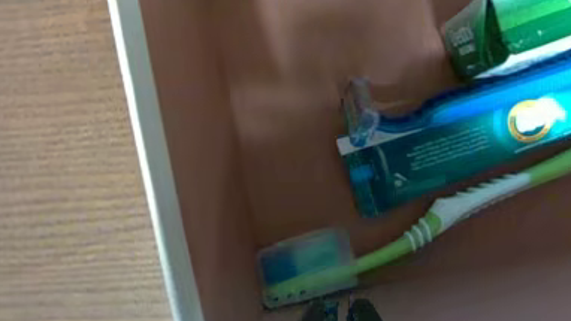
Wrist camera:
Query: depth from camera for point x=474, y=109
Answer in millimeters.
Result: Roughly 169mm from the viewpoint.
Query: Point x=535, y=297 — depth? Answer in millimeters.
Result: Approximately 139mm.
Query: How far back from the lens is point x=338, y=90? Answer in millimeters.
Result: Somewhere near 190mm.
